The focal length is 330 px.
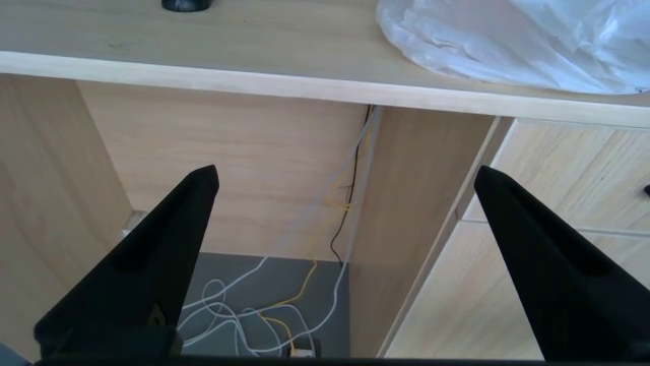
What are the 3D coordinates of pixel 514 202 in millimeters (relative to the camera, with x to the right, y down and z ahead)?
(60, 4, 108)

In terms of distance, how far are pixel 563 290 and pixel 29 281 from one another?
3.182 ft

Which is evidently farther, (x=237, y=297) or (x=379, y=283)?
(x=237, y=297)

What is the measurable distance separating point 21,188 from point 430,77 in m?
0.81

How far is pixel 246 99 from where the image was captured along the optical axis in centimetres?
81.0

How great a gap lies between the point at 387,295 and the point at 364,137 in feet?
1.27

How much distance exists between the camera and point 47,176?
736mm

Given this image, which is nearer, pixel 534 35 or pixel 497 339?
pixel 534 35

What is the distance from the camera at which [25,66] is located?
269 millimetres

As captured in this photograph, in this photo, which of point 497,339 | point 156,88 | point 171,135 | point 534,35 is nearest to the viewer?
point 534,35

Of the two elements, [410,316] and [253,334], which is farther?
[253,334]

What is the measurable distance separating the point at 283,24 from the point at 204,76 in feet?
0.44

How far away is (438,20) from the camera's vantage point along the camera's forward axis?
0.30 m

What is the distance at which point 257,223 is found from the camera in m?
1.10

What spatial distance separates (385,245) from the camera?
0.69 metres

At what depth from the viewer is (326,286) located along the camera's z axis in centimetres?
115.8

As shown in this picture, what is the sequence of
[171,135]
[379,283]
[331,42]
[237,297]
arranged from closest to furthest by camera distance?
[331,42], [379,283], [171,135], [237,297]

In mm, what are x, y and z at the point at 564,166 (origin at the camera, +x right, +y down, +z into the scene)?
(232, -23, 333)

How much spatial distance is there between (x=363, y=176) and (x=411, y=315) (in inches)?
17.70

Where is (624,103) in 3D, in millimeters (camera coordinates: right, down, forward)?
(247, -73, 284)

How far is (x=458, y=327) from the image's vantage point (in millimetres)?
570

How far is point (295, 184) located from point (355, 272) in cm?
32.9

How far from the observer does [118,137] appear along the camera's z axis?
2.899 feet
